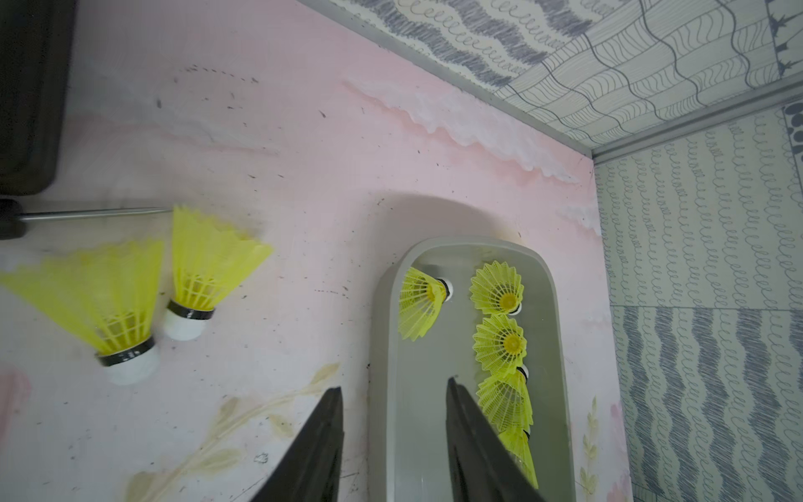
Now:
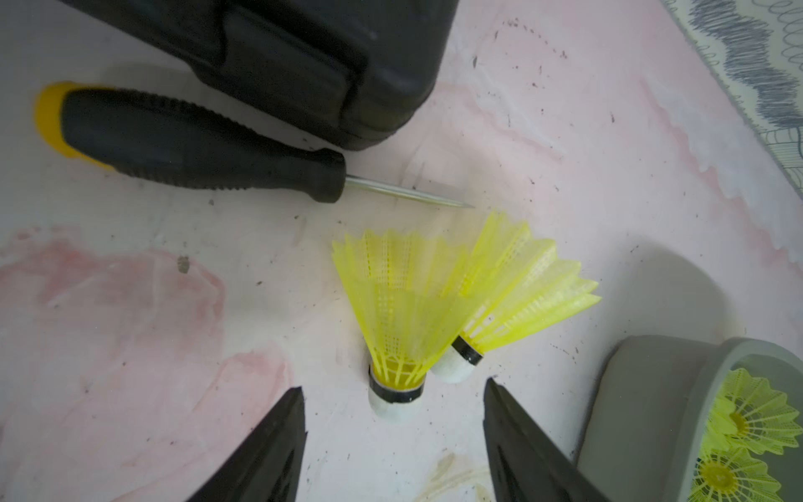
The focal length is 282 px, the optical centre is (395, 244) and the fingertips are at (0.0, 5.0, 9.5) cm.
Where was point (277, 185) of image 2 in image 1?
out of view
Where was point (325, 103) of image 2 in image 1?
out of view
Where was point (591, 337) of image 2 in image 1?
[357, 275]
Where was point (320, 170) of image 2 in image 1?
out of view
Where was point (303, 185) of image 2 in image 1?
out of view
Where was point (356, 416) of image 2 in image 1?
[112, 393]
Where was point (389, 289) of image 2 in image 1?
[92, 288]
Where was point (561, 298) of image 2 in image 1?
[238, 256]
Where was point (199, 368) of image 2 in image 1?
out of view
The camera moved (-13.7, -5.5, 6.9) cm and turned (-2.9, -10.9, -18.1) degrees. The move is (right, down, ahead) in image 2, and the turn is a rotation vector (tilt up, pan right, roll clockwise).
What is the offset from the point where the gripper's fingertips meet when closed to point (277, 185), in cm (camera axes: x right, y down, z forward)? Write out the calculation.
Match in image 1: out of view, so can't triangulate
Estimated depth ≈ 10.6 cm
Right of the camera = (x - centre x) · depth / focal length = (277 - 395) · 10.6 / 282 = -4.4 cm
Down from the camera = (y - centre y) · depth / focal length = (185 - 244) · 10.6 / 282 = -2.2 cm
From the fingertips = (right, down, depth) - fingertips = (-4.4, -2.2, 10.6) - (0.0, 5.0, 9.5) = (-4.4, -7.2, 1.1) cm
Between the fingers? no
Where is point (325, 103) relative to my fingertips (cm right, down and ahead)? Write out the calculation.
Match in image 1: out of view, so can't triangulate
Estimated depth ≈ 8.2 cm
Right of the camera ≈ -2.0 cm
Down from the camera ≈ -3.8 cm
From the fingertips = (right, down, depth) - fingertips = (-2.0, -3.8, 8.2) - (0.0, 5.0, 9.5) = (-2.0, -8.8, -1.3) cm
Between the fingers? no
